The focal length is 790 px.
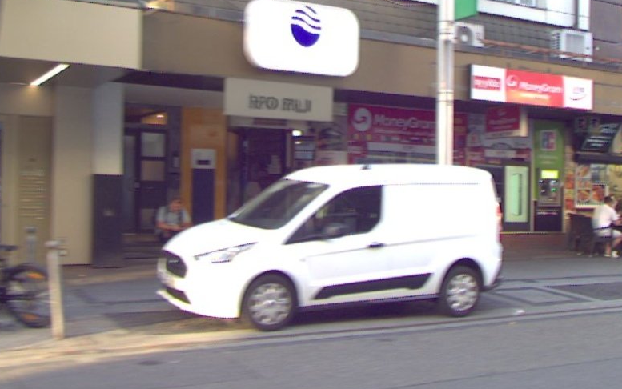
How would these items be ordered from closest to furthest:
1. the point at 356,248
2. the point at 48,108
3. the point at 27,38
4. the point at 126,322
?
the point at 126,322 → the point at 356,248 → the point at 27,38 → the point at 48,108

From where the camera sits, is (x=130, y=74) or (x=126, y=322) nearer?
(x=126, y=322)

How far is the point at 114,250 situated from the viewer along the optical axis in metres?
12.9

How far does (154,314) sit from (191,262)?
0.82 m

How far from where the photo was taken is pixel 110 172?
12915 mm

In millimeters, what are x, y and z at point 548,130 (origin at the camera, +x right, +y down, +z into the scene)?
(5487, -1433, 18149)

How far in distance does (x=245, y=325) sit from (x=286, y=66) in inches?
182

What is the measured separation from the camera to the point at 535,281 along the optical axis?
12.6m

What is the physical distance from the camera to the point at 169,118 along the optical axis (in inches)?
648

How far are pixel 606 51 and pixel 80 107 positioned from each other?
12707 millimetres

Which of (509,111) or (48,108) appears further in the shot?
(509,111)

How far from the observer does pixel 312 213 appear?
8973mm

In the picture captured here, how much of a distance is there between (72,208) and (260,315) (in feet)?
17.3

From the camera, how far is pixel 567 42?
1726cm

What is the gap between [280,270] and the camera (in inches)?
352

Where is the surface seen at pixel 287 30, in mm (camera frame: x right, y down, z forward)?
(-343, -2356, 11798)

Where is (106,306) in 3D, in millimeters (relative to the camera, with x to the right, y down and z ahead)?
(-2425, 1273, 9381)

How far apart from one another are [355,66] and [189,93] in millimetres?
4324

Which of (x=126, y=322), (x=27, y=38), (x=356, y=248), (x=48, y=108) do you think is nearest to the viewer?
(x=126, y=322)

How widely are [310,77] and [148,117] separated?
319 inches

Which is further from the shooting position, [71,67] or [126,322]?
[71,67]

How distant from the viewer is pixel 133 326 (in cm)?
828

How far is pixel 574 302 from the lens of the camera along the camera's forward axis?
10.8 m
